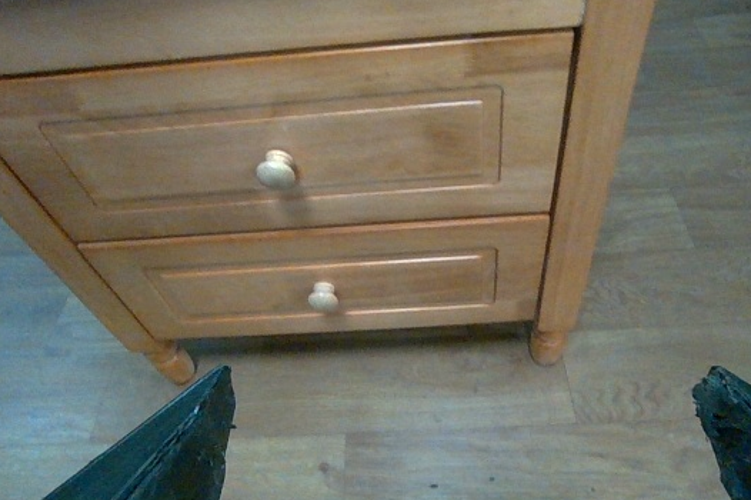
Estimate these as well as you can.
What's the horizontal offset of the drawer at (274, 132) from the tool tip in this view in m? Leave out the unit. Use signs: + is right. Answer: -0.09
Given the gripper's current pointing direction, how far ahead of the fingertips is the drawer at (274, 132) in m? Leave out the unit. Answer: 0.27
